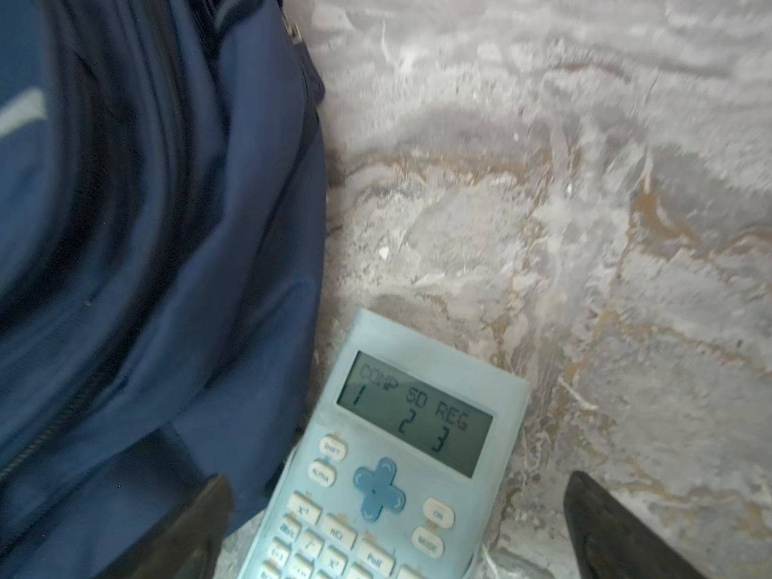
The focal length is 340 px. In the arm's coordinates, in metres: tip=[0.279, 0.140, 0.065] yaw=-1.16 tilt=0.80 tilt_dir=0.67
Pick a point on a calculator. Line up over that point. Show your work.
Calculator: pixel (390, 474)
Going straight down, the gripper lands at: (418, 466)
Offset right in the picture ≈ -0.011 m
Offset up in the picture ≈ -0.003 m
Picture right, in the arm's axes = (cos(yaw), sin(yaw)) = (cos(-1.16), sin(-1.16)) = (0.399, -0.917)
Picture up, in the arm's axes = (-sin(yaw), cos(yaw)) = (0.917, 0.399)
Move = offset right · picture right + offset up · picture up = -0.011 · (0.399, -0.917) + (-0.003) · (0.917, 0.399) = (-0.007, 0.009) m
New position = tip + move = (0.279, 0.140) + (-0.007, 0.009) = (0.272, 0.149) m
Distance to move = √((-0.007)² + 0.009²) = 0.011 m
Lined up already (within 0.02 m)? 0.011 < 0.02, so yes
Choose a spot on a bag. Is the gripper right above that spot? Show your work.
Bag: pixel (87, 261)
Going straight down, the gripper lands at: (418, 466)
Offset right in the picture ≈ -0.077 m
Offset up in the picture ≈ 0.058 m
Picture right, in the arm's axes = (cos(yaw), sin(yaw)) = (cos(-1.16), sin(-1.16)) = (0.399, -0.917)
Picture up, in the arm's axes = (-sin(yaw), cos(yaw)) = (0.917, 0.399)
Move = offset right · picture right + offset up · picture up = -0.077 · (0.399, -0.917) + 0.058 · (0.917, 0.399) = (0.022, 0.094) m
New position = tip + move = (0.279, 0.140) + (0.022, 0.094) = (0.301, 0.234) m
Distance to move = √(0.022² + 0.094²) = 0.097 m
Lined up (within 0.02 m)? 0.097 ≥ 0.02, so no
